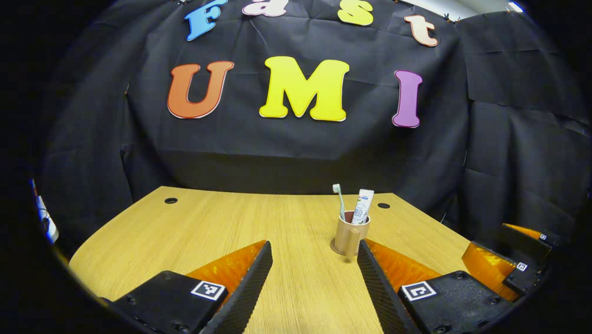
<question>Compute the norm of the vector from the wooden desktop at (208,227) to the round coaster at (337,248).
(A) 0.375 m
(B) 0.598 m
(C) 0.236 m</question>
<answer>A</answer>
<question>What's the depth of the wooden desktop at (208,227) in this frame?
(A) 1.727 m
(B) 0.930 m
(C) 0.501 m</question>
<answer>C</answer>
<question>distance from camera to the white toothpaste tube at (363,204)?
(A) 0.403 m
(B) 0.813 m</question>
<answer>A</answer>
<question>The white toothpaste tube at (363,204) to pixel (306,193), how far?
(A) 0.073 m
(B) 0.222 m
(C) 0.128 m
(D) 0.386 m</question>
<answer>D</answer>
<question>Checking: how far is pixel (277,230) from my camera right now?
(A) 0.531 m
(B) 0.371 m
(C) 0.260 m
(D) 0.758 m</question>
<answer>A</answer>
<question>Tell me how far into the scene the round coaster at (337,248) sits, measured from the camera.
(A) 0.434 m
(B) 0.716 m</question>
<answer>A</answer>
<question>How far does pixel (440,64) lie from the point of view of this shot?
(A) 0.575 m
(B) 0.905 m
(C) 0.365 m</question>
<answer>A</answer>
